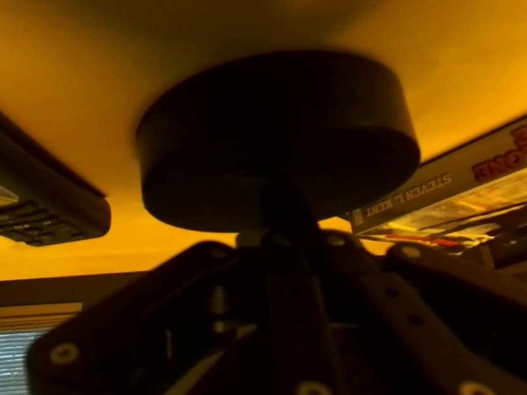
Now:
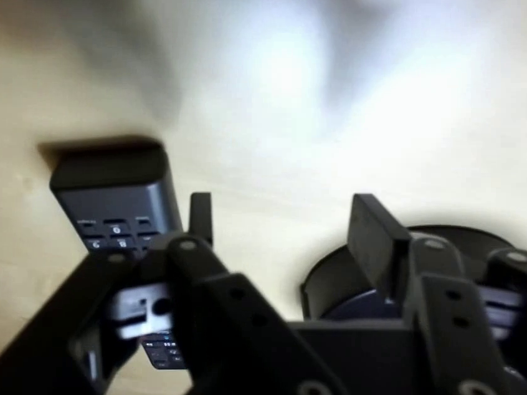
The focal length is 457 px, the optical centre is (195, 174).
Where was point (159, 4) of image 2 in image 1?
out of view
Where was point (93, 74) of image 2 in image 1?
out of view
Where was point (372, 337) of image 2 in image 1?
on the gripper
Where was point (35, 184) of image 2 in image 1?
out of view
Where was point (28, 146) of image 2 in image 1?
out of view
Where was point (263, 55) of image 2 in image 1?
out of view
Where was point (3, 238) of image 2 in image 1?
out of view
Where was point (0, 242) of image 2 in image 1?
out of view
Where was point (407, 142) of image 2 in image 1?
out of view
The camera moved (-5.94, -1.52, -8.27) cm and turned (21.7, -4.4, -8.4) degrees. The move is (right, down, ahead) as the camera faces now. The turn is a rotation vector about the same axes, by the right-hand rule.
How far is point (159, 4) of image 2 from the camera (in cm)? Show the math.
Same point in image 1: out of view, so can't triangulate
Depth by eye ≈ 15.4 cm
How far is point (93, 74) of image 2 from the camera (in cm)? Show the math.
Same point in image 1: out of view, so can't triangulate
Depth by eye ≈ 17.8 cm
